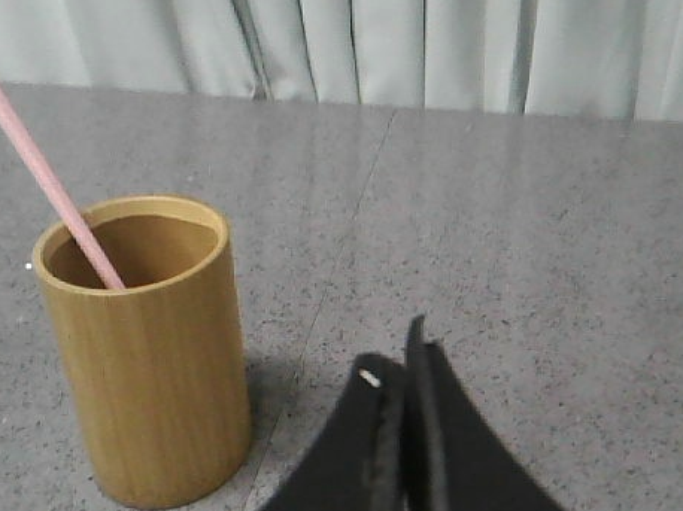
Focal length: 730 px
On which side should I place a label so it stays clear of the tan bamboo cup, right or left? right
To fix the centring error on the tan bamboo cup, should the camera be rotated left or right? left
